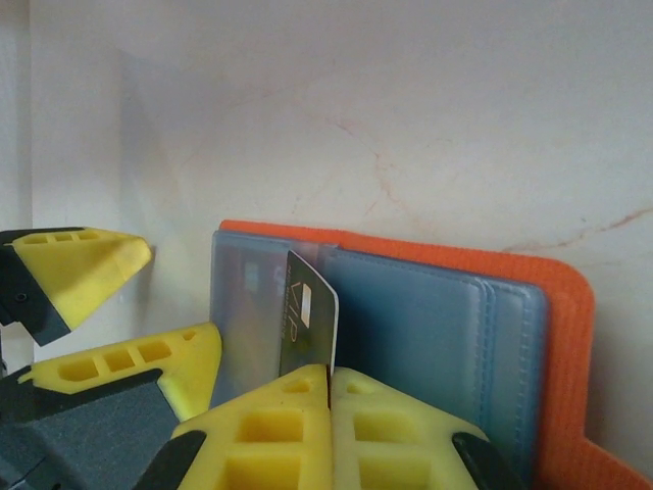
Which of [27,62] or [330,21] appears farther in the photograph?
[27,62]

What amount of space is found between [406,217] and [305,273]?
0.032 m

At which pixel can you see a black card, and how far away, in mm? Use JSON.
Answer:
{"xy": [306, 327], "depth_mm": 111}

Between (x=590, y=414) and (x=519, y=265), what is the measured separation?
3.2 cm

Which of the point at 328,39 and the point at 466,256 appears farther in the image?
the point at 328,39

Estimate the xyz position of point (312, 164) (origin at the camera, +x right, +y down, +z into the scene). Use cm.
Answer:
(-0.4, -2.7, 13.6)

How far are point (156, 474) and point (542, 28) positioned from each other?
0.108 meters

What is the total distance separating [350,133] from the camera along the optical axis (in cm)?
12.4

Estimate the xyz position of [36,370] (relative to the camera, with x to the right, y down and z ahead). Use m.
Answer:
(-0.089, 0.038, 0.122)

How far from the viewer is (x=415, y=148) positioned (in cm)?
10.7

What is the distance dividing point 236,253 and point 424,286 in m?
0.091

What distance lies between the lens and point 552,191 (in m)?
0.084

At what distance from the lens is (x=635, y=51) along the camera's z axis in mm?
73

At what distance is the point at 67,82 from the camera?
388 mm

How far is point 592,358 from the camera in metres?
0.079

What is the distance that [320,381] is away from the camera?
0.083 meters

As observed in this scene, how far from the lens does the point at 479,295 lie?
0.255 feet

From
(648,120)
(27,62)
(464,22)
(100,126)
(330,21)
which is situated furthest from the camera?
(27,62)
